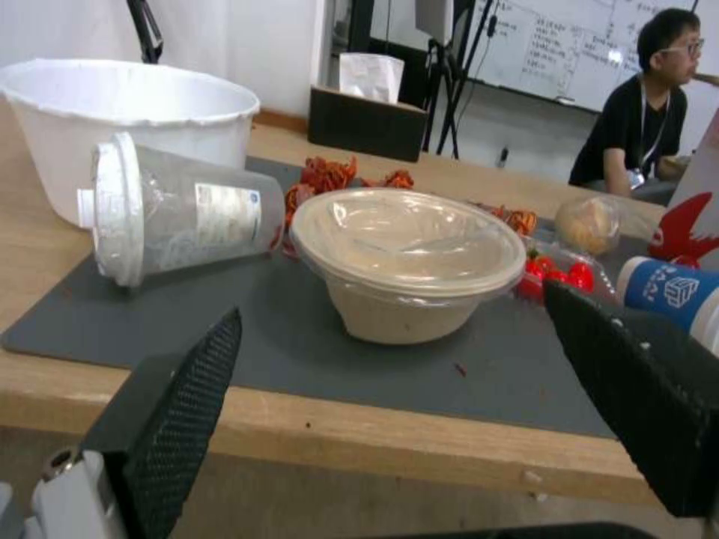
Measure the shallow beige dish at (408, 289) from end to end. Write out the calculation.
Physical size: about 13.3 cm
Endpoints: (408, 191), (408, 343)
Size in pixels = 343 - 191 = 152 px
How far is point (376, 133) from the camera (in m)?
0.71
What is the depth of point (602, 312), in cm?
9.0
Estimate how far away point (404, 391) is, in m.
0.27
